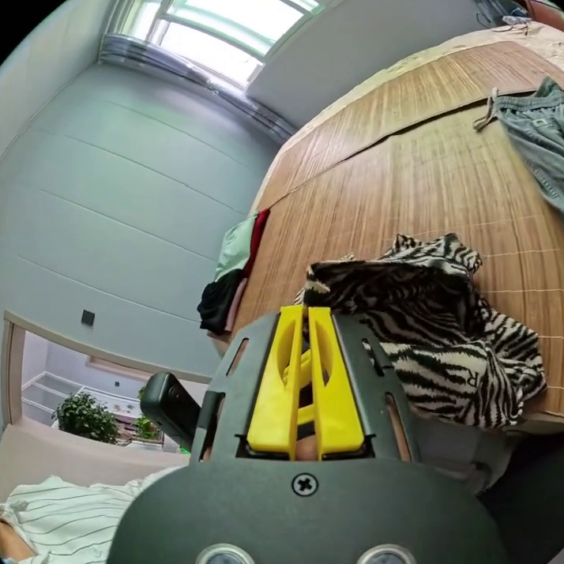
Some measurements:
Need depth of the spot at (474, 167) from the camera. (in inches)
12.6 in
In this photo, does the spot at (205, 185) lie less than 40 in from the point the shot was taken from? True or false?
False
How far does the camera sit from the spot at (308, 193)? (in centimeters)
89.0 cm
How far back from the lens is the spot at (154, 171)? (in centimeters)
171.5 cm
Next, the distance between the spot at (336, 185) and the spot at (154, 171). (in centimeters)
177.4 cm
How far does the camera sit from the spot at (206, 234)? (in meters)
1.918 m
